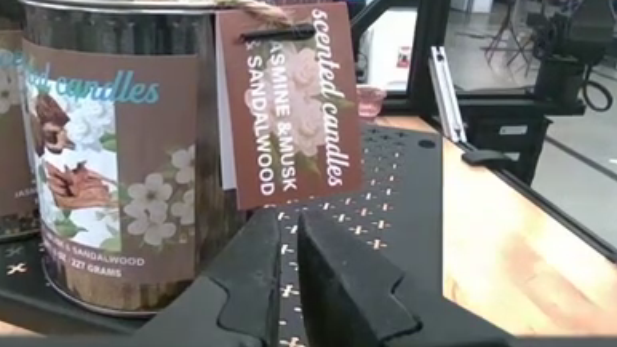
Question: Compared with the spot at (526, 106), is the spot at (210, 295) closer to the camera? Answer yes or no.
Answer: yes

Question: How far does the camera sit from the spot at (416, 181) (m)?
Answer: 0.263 m

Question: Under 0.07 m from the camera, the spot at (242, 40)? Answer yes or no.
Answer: no

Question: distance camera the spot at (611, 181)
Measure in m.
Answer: 2.826 m

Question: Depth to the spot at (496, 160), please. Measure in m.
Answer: 0.670 m

